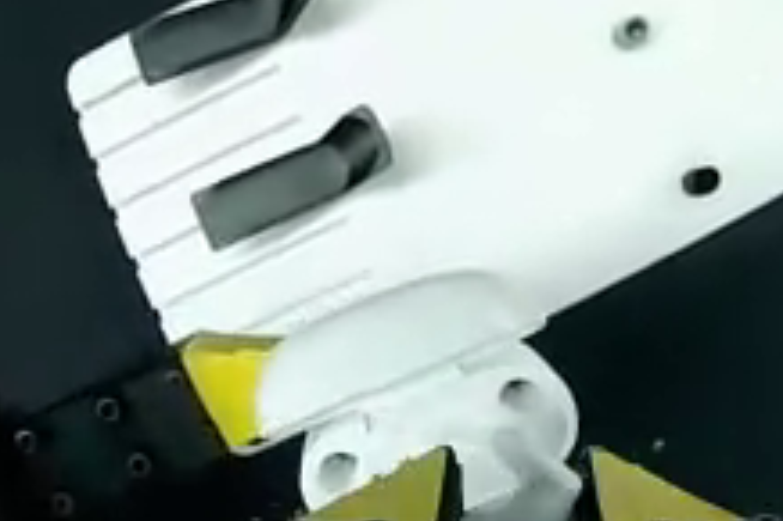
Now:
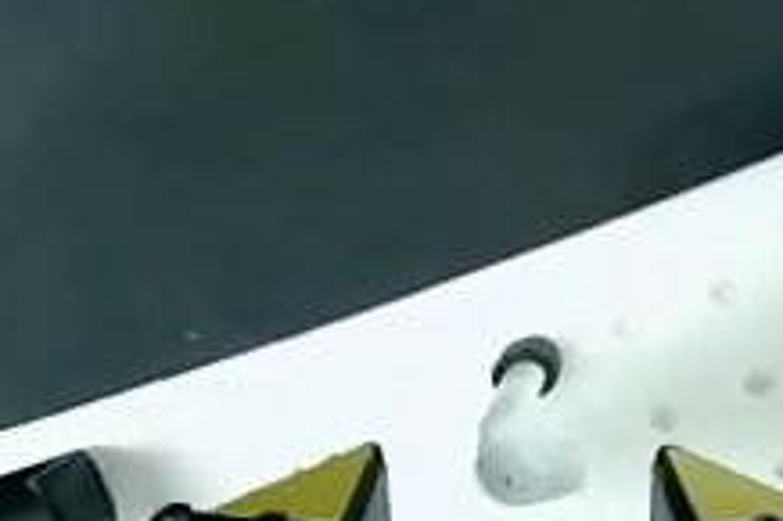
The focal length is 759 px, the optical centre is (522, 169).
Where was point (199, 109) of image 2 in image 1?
out of view
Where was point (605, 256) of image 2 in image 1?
out of view
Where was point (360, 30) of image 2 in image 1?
out of view
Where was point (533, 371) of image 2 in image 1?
out of view
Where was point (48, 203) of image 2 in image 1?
out of view
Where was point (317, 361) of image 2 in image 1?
out of view
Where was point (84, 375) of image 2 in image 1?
out of view
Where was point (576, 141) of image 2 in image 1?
out of view
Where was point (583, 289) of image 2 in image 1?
out of view
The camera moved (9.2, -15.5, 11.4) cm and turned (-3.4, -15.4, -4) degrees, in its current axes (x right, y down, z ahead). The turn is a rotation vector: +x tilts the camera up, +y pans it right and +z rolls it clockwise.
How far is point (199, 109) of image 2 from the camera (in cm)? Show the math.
Match in image 1: out of view, so can't triangulate
Depth by eye ~ 16.3 cm
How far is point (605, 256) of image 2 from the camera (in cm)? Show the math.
Match in image 1: out of view, so can't triangulate
Depth by eye ~ 14.3 cm
